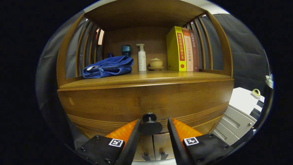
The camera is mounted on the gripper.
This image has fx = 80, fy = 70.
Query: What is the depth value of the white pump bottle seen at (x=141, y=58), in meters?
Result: 0.500 meters.
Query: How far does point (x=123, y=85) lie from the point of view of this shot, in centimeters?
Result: About 12.8 centimeters.
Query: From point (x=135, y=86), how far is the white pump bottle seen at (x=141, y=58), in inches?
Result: Roughly 16.3 inches.
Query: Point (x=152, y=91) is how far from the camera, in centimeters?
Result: I'd estimate 13.4 centimeters.
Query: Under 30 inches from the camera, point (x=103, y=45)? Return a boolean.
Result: True
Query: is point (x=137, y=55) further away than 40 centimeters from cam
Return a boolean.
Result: True
